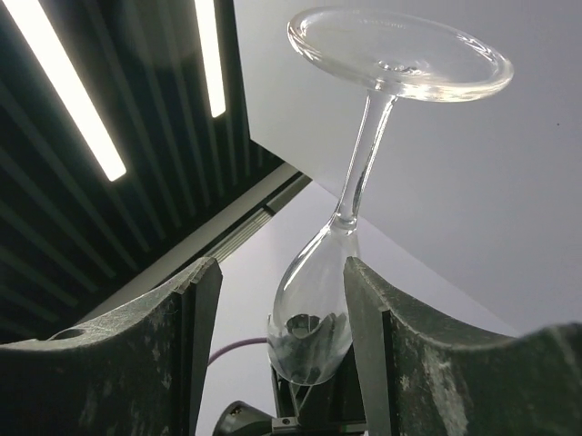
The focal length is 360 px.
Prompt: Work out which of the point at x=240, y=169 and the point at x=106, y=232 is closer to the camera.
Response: The point at x=106, y=232

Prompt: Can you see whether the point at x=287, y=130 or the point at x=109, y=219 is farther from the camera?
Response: The point at x=109, y=219

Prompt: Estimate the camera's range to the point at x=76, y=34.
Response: 142 centimeters

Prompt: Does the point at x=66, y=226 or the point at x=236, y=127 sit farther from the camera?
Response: The point at x=236, y=127

